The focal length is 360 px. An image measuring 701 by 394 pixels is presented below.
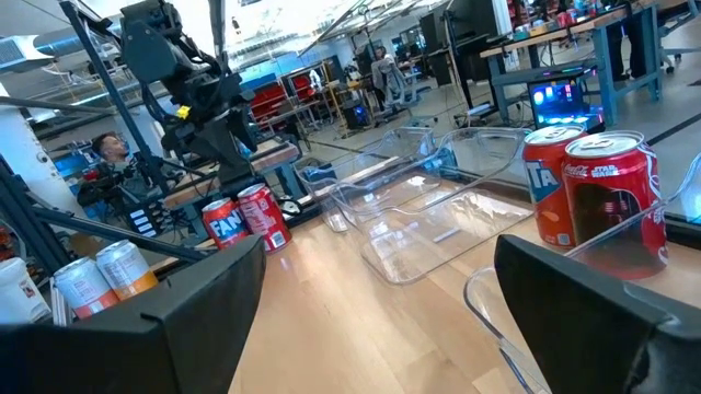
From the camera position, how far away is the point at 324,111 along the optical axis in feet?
16.878

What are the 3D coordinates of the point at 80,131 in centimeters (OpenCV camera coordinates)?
(-323.0, -79.2, 421.0)

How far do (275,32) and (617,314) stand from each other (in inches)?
212.96

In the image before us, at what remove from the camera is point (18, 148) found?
3.569m

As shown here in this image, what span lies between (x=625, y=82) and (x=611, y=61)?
10.06 inches

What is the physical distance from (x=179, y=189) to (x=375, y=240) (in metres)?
1.835

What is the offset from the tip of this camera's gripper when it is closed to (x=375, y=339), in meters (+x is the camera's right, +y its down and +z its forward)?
(0.015, 0.127, 0.253)

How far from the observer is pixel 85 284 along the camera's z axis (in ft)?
1.984

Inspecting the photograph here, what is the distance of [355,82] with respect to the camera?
5046 mm

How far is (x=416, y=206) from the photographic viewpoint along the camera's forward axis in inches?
25.14

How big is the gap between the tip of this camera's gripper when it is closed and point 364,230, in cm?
51.6

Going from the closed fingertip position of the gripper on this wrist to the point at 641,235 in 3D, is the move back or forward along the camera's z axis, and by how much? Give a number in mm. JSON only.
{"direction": "forward", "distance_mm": 183}

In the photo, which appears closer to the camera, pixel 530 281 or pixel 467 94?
pixel 530 281

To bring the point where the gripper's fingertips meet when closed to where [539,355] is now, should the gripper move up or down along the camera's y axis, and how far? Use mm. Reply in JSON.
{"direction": "down", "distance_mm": 21}

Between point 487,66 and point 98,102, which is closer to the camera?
point 487,66

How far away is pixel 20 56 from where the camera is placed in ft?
12.930

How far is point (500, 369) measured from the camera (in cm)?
28.1

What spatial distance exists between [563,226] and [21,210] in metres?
0.857

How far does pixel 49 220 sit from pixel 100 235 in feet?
0.284

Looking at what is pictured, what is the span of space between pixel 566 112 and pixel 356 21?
10.193 feet

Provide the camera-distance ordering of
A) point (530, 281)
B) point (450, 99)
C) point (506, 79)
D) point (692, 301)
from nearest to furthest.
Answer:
1. point (530, 281)
2. point (692, 301)
3. point (506, 79)
4. point (450, 99)

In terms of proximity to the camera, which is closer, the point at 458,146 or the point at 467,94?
the point at 458,146

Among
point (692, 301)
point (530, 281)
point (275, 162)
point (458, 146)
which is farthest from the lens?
point (275, 162)

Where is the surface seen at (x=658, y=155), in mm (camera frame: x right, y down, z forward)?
(1923, -261, 2184)

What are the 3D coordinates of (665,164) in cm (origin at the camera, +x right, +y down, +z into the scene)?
(185.1, -19.5, 205.8)

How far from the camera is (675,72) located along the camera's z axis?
3577 millimetres

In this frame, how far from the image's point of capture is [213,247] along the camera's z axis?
2.460 ft
